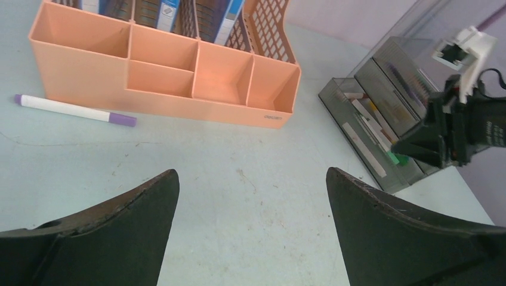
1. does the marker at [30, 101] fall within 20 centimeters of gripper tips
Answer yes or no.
no
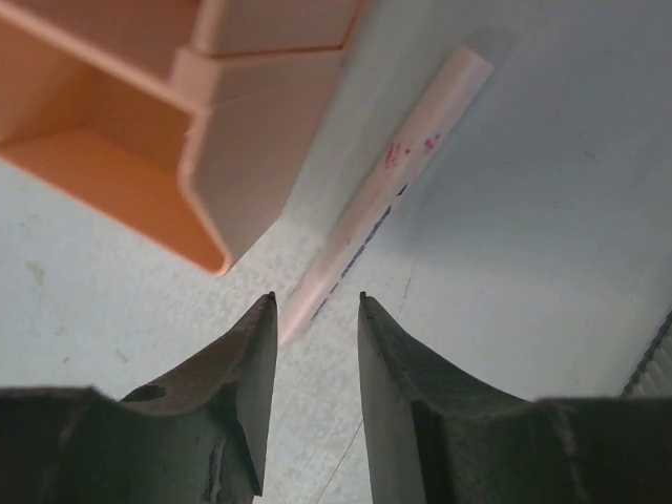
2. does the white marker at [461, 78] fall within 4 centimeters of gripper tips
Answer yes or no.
no
